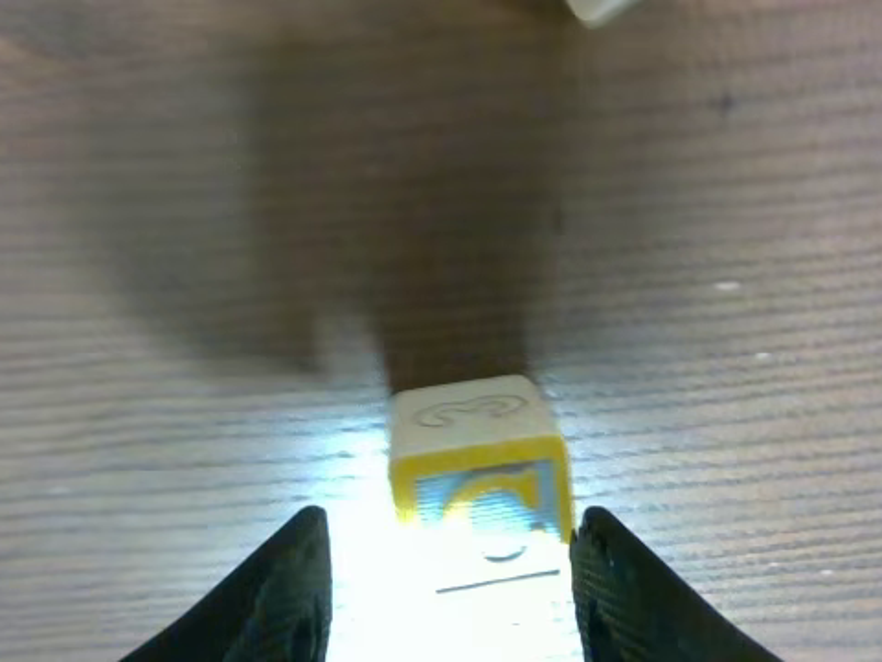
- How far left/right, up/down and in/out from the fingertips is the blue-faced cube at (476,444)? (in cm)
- Right by 0.6 cm; up by 1.5 cm; forward by 0.6 cm.
